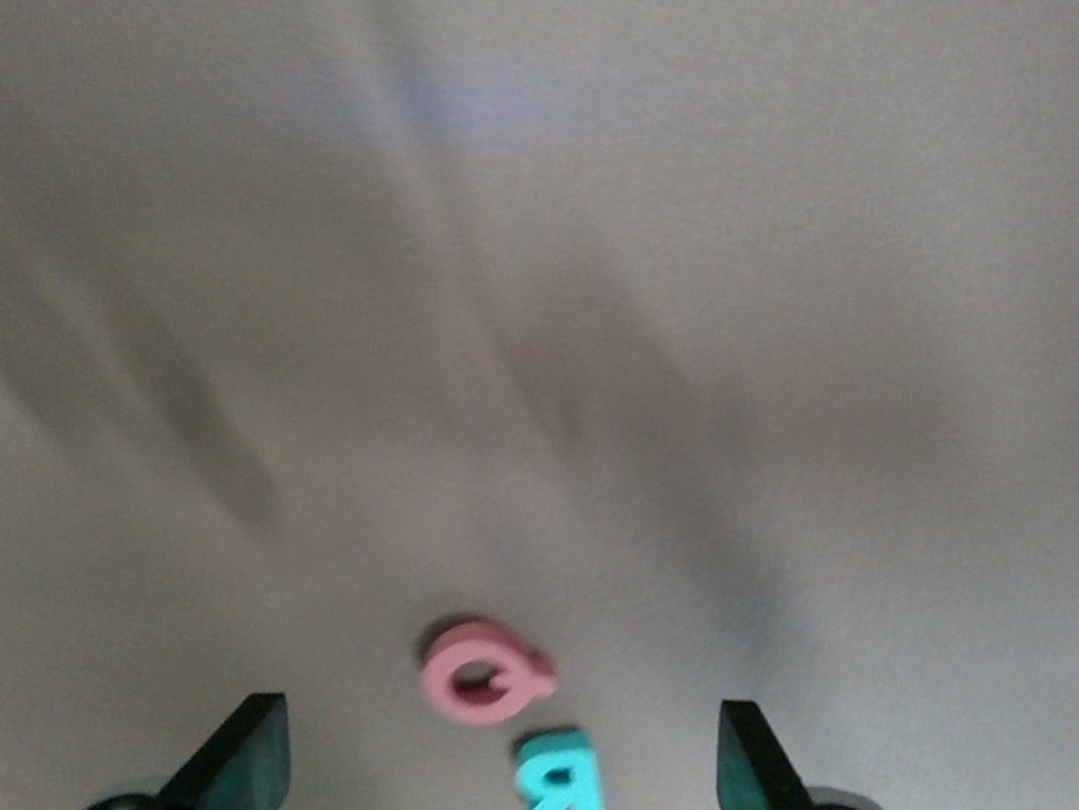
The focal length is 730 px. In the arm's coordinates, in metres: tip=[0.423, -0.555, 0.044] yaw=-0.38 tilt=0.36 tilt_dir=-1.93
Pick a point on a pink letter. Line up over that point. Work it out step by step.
Pink letter: pixel (521, 678)
Spot straight below the gripper: (512, 597)
Gap right in the image ≈ 0.001 m
Gap up in the image ≈ -0.024 m
Image right, in the arm's axes = (cos(yaw), sin(yaw)) = (cos(-0.38), sin(-0.38)) = (0.929, -0.371)
Image up, in the arm's axes = (-sin(yaw), cos(yaw)) = (0.371, 0.929)
Move = gap right × image right + gap up × image up = 0.001 × (0.929, -0.371) + (-0.024) × (0.371, 0.929) = (-0.008, -0.023) m
Goal = tip + move = (0.423, -0.555) + (-0.008, -0.023) = (0.415, -0.578) m
Length of the move = √((-0.008)² + (-0.023)²) = 0.024 m
Lined up before the move (within 0.02 m)? 0.024 ≥ 0.02, so no
